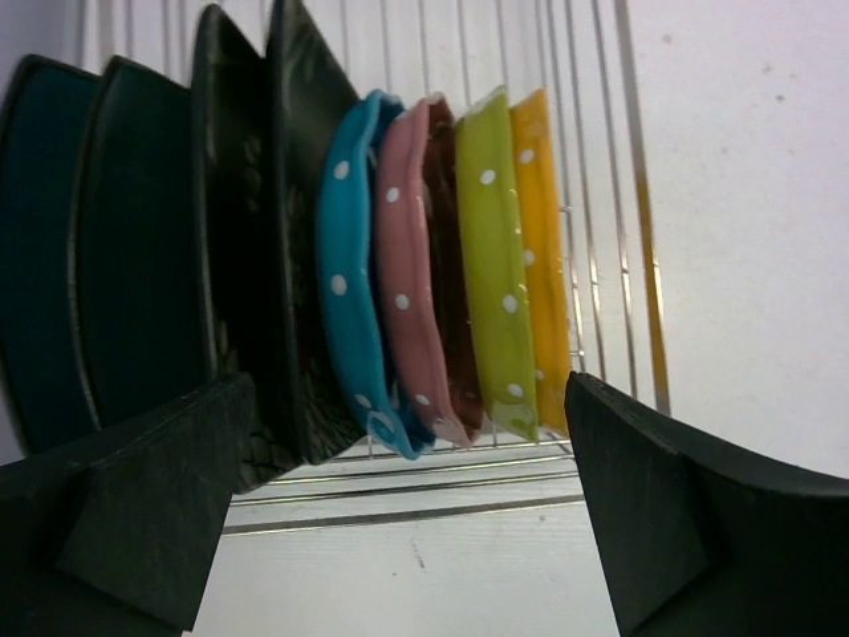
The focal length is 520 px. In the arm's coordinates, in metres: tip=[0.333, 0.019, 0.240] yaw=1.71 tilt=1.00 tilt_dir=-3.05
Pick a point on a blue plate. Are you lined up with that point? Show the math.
Blue plate: at (346, 266)
Where the gripper would land, going straight down: (400, 383)
Gap right in the picture ≈ -0.021 m
Gap up in the picture ≈ 0.044 m
Picture right, in the arm's axes = (cos(yaw), sin(yaw)) = (cos(1.71), sin(1.71)) = (-0.139, 0.990)
Picture up, in the arm's axes = (-sin(yaw), cos(yaw)) = (-0.990, -0.139)
Move = gap right × picture right + gap up × picture up = -0.021 × (-0.139, 0.990) + 0.044 × (-0.990, -0.139) = (-0.041, -0.027) m
New position = tip + move = (0.333, 0.019) + (-0.041, -0.027) = (0.292, -0.008) m
Length of the move = √((-0.041)² + (-0.027)²) = 0.049 m
Lined up (within 0.02 m)? 0.049 ≥ 0.02, so no
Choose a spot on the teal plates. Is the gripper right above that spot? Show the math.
Teal plates: at (40, 251)
Where the gripper would land, going straight down: (400, 383)
Gap right in the picture ≈ -0.136 m
Gap up in the picture ≈ 0.048 m
Picture right, in the arm's axes = (cos(yaw), sin(yaw)) = (cos(1.71), sin(1.71)) = (-0.139, 0.990)
Picture up, in the arm's axes = (-sin(yaw), cos(yaw)) = (-0.990, -0.139)
Move = gap right × picture right + gap up × picture up = -0.136 × (-0.139, 0.990) + 0.048 × (-0.990, -0.139) = (-0.029, -0.141) m
New position = tip + move = (0.333, 0.019) + (-0.029, -0.141) = (0.304, -0.122) m
Length of the move = √((-0.029)² + (-0.141)²) = 0.144 m
Lined up (within 0.02 m)? 0.144 ≥ 0.02, so no
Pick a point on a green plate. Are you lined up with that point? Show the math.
Green plate: at (494, 251)
Where the gripper would land, going straight down: (400, 383)
Gap right in the picture ≈ 0.037 m
Gap up in the picture ≈ 0.052 m
Picture right, in the arm's axes = (cos(yaw), sin(yaw)) = (cos(1.71), sin(1.71)) = (-0.139, 0.990)
Picture up, in the arm's axes = (-sin(yaw), cos(yaw)) = (-0.990, -0.139)
Move = gap right × picture right + gap up × picture up = 0.037 × (-0.139, 0.990) + 0.052 × (-0.990, -0.139) = (-0.057, 0.029) m
New position = tip + move = (0.333, 0.019) + (-0.057, 0.029) = (0.276, 0.048) m
Length of the move = √((-0.057)² + 0.029²) = 0.064 m
Lined up (within 0.02 m)? 0.064 ≥ 0.02, so no
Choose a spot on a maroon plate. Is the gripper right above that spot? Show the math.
Maroon plate: at (413, 266)
Where the gripper would land, going straight down: (400, 383)
Gap right in the picture ≈ 0.004 m
Gap up in the picture ≈ 0.046 m
Picture right, in the arm's axes = (cos(yaw), sin(yaw)) = (cos(1.71), sin(1.71)) = (-0.139, 0.990)
Picture up, in the arm's axes = (-sin(yaw), cos(yaw)) = (-0.990, -0.139)
Move = gap right × picture right + gap up × picture up = 0.004 × (-0.139, 0.990) + 0.046 × (-0.990, -0.139) = (-0.046, -0.002) m
New position = tip + move = (0.333, 0.019) + (-0.046, -0.002) = (0.287, 0.017) m
Length of the move = √((-0.046)² + (-0.002)²) = 0.046 m
Lined up (within 0.02 m)? 0.046 ≥ 0.02, so no
